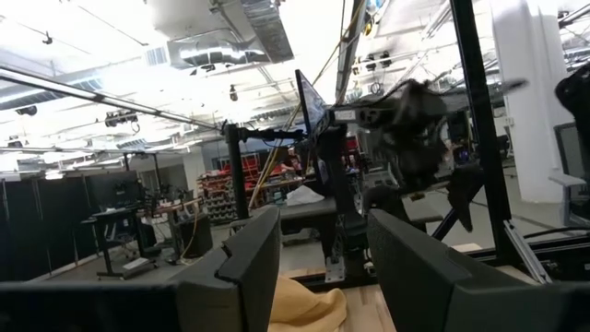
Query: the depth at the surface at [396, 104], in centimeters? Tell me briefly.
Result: The depth is 48.2 centimetres.
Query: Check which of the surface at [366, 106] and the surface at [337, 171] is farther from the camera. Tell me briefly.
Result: Looks like the surface at [337, 171].
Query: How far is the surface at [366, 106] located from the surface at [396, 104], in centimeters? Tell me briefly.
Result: About 7.6 centimetres, straight-line.
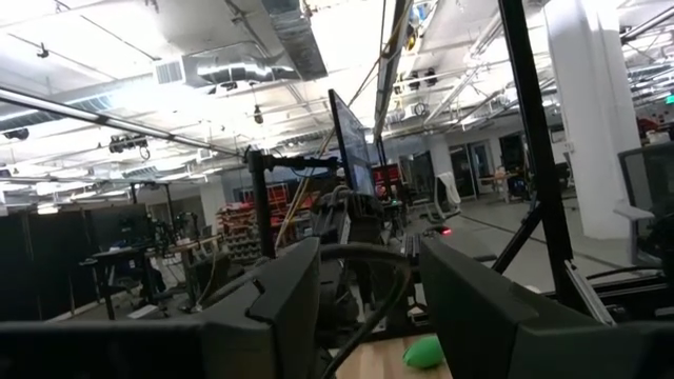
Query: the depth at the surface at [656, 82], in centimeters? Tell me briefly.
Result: The depth is 457.0 centimetres.
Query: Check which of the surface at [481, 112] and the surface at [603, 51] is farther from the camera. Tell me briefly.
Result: Looks like the surface at [481, 112].
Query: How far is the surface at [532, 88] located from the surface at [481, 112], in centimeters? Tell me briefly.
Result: About 523.8 centimetres, straight-line.
